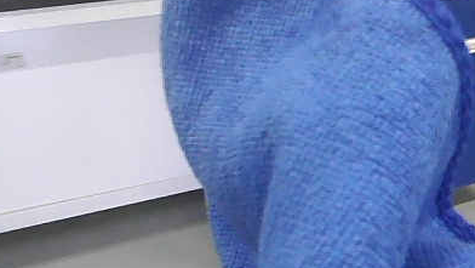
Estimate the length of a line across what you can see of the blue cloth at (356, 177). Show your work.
Physical size ≈ 5.5 cm
Edge pixels: (210, 221), (466, 145)
Apparent size = √((466 - 210)² + (221 - 145)²) = 267 px
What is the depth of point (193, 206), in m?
1.75
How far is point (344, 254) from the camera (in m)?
0.09
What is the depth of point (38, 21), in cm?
100.0
